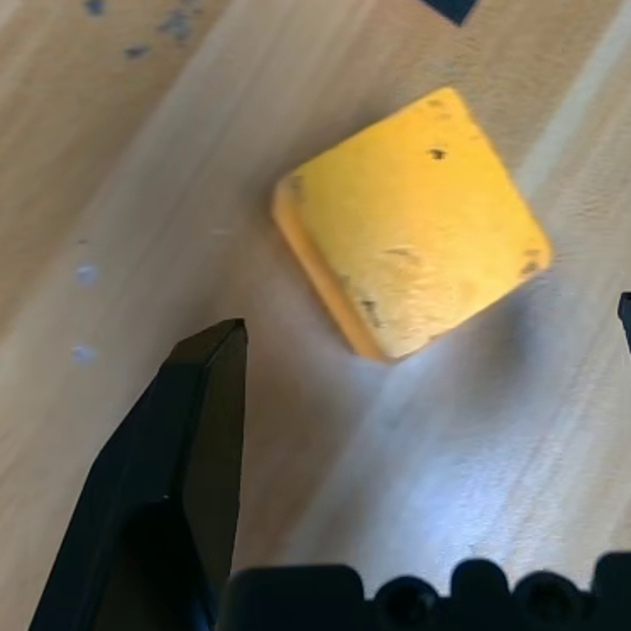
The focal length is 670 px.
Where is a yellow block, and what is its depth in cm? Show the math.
Location: (408, 224)
Endpoints: (355, 135), (465, 318)
Size in pixels = √((465 − 355)² + (318 − 135)²) = 214 px
True size ≈ 3.9 cm
Distance from the camera = focal length × true size / size in pixels = 670 × 3.9 / 214 = 12.2 cm
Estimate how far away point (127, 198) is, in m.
0.155
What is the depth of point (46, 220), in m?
0.152
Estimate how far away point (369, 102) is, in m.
0.163
